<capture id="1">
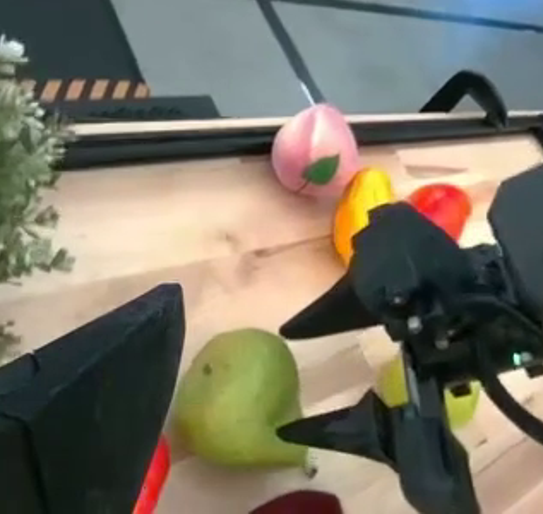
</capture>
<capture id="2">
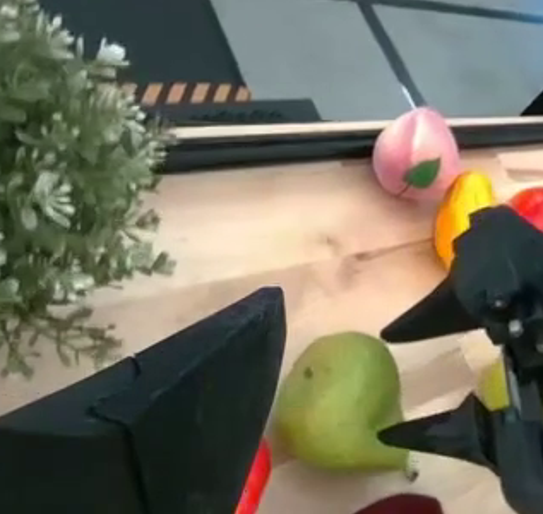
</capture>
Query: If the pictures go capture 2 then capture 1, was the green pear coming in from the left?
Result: No.
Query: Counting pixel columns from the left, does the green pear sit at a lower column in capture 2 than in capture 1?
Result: No.
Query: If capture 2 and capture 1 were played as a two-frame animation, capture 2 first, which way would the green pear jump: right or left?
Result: Left.
